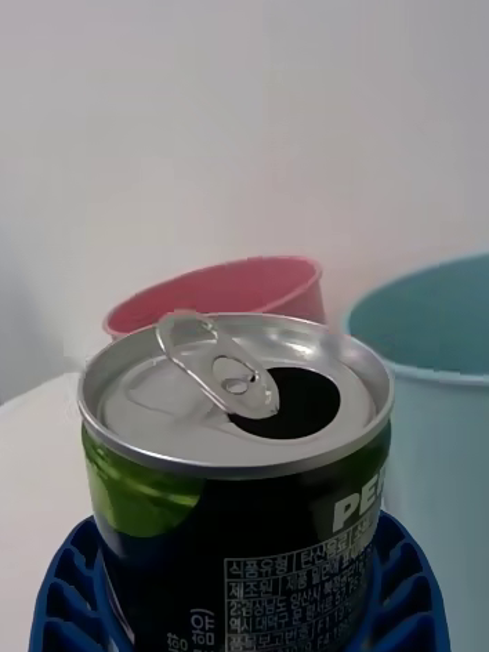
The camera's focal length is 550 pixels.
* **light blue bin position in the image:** (488, 474)
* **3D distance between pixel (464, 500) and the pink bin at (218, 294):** 298 millimetres
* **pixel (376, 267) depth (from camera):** 469 millimetres
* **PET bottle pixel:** not in this picture
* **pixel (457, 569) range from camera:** 250 millimetres
